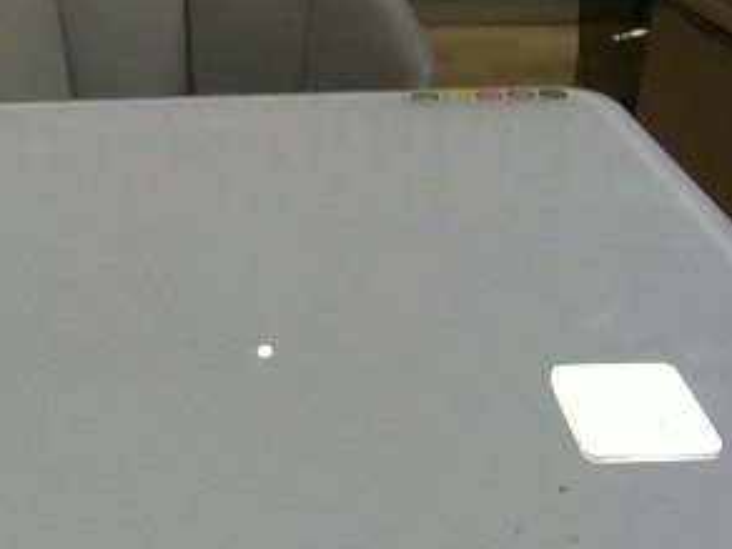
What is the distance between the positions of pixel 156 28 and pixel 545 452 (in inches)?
25.76

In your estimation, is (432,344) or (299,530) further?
(432,344)

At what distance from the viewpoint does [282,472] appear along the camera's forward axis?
0.48m

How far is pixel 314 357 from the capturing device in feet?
1.85

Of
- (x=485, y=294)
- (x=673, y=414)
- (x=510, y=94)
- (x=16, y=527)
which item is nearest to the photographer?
(x=16, y=527)

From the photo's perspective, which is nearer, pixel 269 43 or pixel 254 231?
pixel 254 231

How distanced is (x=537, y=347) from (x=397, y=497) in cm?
15.4

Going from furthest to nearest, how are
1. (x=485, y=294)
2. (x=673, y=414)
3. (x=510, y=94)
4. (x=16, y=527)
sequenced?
(x=510, y=94) → (x=485, y=294) → (x=673, y=414) → (x=16, y=527)

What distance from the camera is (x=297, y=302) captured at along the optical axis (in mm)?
613

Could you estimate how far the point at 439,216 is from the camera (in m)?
0.72

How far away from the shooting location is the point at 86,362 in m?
0.55

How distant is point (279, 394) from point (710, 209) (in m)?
0.38

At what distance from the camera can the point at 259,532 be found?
0.45 metres

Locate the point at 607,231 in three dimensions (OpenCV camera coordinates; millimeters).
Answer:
(162, -30, 710)

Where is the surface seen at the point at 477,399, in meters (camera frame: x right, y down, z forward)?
(0.057, 0.066, 0.542)

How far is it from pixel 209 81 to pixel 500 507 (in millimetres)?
661

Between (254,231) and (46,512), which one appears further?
(254,231)

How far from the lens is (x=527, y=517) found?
469 mm

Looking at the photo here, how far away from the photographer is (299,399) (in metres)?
0.53

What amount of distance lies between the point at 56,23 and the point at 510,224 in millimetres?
512

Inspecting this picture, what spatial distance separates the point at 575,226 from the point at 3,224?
0.40m

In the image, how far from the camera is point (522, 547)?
0.45 metres

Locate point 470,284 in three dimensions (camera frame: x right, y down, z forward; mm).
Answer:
(63, 6, 642)
